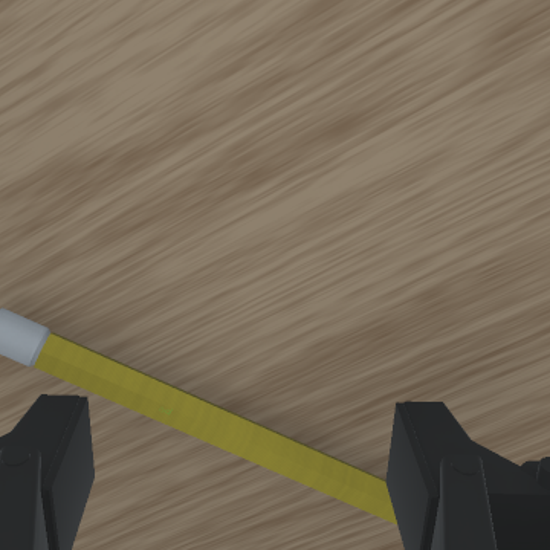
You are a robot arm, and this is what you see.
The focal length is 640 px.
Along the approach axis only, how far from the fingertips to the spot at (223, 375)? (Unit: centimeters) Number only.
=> 1.9
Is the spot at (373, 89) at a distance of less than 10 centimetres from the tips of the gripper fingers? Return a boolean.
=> True
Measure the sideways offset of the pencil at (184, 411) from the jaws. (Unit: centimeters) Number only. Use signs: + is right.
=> -1.3
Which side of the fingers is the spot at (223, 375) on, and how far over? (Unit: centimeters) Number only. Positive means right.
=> -0.4
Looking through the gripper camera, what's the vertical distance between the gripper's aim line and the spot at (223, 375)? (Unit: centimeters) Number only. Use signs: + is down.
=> -0.3
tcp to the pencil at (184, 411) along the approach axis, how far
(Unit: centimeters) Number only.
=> 1.1
